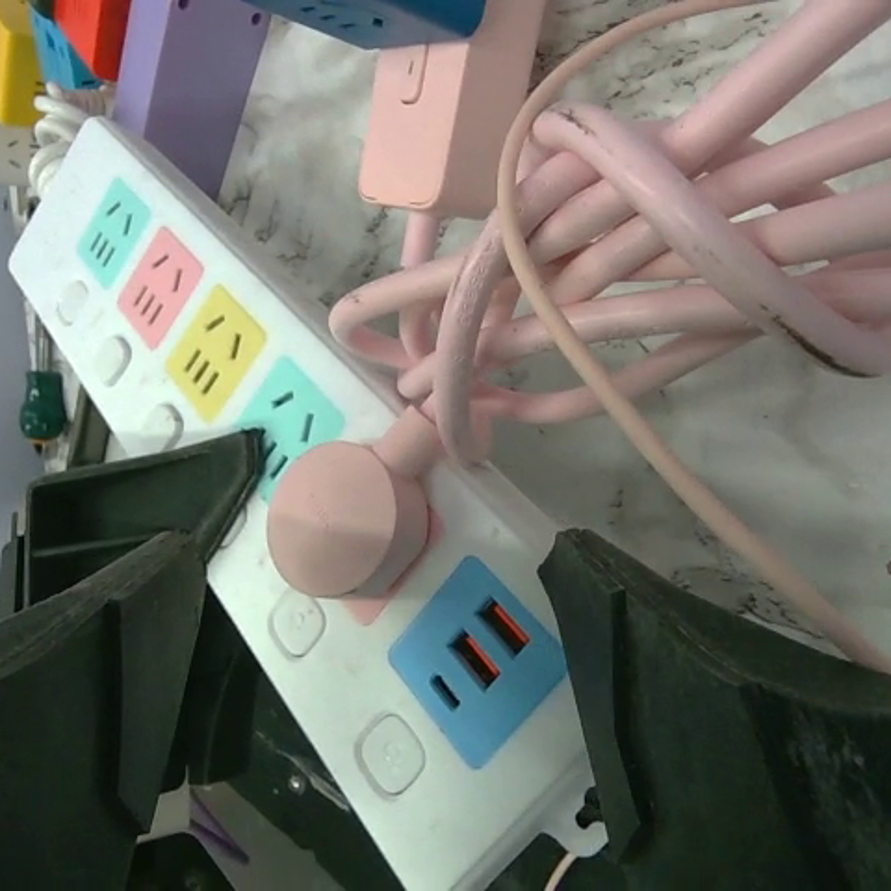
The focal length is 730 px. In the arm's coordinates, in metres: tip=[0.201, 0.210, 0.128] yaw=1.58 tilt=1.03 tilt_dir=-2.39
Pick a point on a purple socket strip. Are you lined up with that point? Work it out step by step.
Purple socket strip: pixel (190, 51)
Where the gripper would land if lowered vertically: (422, 533)
Gap right in the image ≈ -0.211 m
Gap up in the image ≈ 0.160 m
Image right, in the arm's axes = (cos(yaw), sin(yaw)) = (cos(1.58), sin(1.58)) = (-0.009, 1.000)
Image up, in the arm's axes = (-sin(yaw), cos(yaw)) = (-1.000, -0.009)
Move = gap right × image right + gap up × image up = -0.211 × (-0.009, 1.000) + 0.160 × (-1.000, -0.009) = (-0.158, -0.212) m
New position = tip + move = (0.201, 0.210) + (-0.158, -0.212) = (0.043, -0.002) m
Length of the move = √((-0.158)² + (-0.212)²) = 0.264 m
Lined up (within 0.02 m)? 0.264 ≥ 0.02, so no
